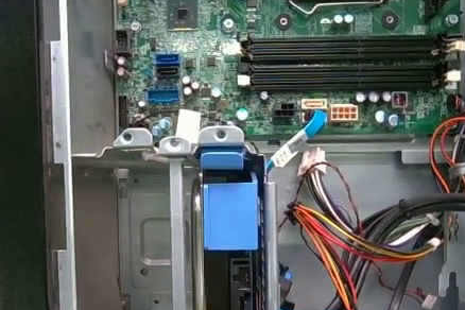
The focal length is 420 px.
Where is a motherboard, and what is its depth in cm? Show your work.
Position in the image: (253, 34)
Edges: (116, 38), (459, 38)
Size in the image = 459 - 116 = 343 px
Actual size ≈ 24.0 cm
Distance = focal length × actual size / size in the image = 420 × 24.0 / 343 = 29.4 cm
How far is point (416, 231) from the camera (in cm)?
29.8
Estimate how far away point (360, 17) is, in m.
0.30
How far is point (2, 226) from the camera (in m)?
0.15
